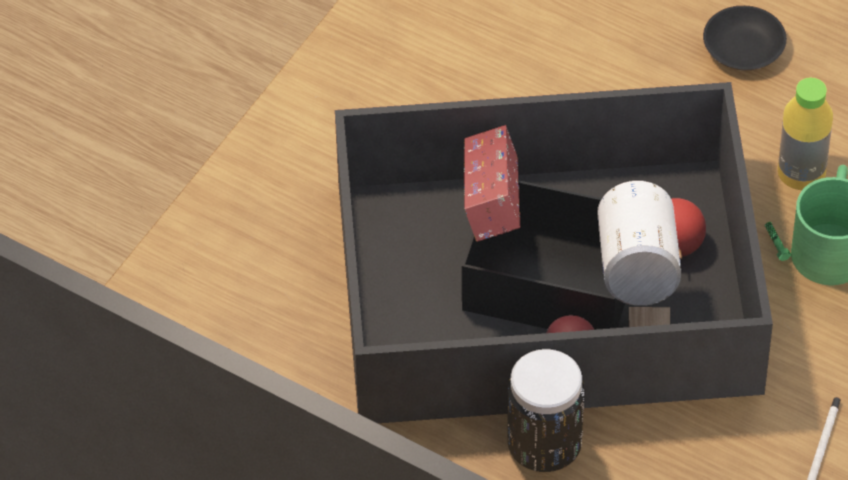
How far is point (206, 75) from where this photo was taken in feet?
16.27

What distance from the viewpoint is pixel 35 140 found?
4.89 m

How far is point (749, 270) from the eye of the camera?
11.384 ft

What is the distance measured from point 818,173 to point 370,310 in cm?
48.2

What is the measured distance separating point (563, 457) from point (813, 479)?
9.52 inches

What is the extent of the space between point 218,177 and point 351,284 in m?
0.29

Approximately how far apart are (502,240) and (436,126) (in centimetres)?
13.5

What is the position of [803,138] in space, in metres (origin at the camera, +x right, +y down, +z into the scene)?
(0.382, -0.102, 3.572)

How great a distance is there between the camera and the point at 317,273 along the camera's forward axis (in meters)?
3.58

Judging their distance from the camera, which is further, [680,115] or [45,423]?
[680,115]

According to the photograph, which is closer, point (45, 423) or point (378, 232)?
point (45, 423)

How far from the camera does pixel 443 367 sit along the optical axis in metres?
3.40

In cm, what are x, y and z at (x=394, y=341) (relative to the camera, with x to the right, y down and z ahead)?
(-2.9, 10.1, 352.8)

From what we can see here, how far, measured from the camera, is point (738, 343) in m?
3.41

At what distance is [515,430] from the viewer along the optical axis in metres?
3.40

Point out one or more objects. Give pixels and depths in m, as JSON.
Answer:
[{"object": "can", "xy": [639, 243], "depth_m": 3.387}, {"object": "bottle", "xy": [805, 135], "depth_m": 3.567}]

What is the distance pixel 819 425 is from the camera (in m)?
3.47
